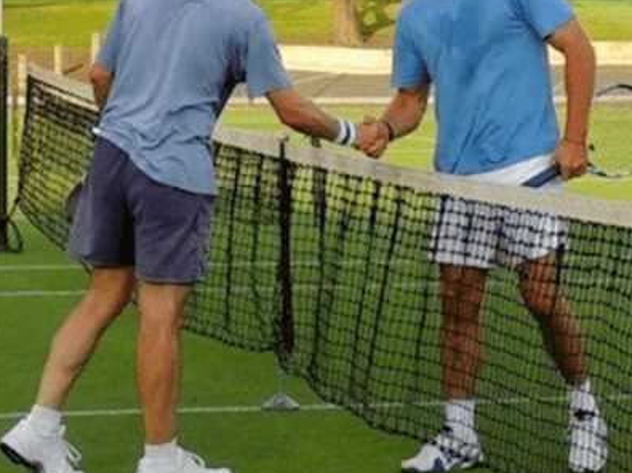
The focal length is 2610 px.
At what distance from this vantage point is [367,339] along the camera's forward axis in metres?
13.7

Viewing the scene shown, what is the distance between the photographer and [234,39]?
8948mm

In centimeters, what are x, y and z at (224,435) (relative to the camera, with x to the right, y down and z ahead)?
(-37, 82, 1070)

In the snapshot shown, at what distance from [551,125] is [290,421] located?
2.02m

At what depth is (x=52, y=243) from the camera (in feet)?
60.0

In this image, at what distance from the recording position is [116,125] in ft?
29.6

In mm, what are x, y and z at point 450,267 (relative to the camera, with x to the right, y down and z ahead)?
(498, 115, 9653)

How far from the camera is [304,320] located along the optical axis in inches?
557

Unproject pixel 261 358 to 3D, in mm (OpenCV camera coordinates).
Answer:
(-269, 604, 12887)

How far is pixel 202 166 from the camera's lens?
29.5ft

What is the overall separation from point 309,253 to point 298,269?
973 millimetres

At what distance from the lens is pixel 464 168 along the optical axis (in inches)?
383

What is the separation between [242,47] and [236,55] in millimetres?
36

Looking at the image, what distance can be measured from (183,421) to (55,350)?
1843mm

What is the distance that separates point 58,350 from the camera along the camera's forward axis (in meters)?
9.30

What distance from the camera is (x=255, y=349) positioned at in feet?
43.3

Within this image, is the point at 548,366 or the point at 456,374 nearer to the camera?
the point at 456,374

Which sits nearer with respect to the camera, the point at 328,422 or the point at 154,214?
the point at 154,214

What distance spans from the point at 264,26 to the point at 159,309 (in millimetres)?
1045

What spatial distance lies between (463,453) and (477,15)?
1642 millimetres
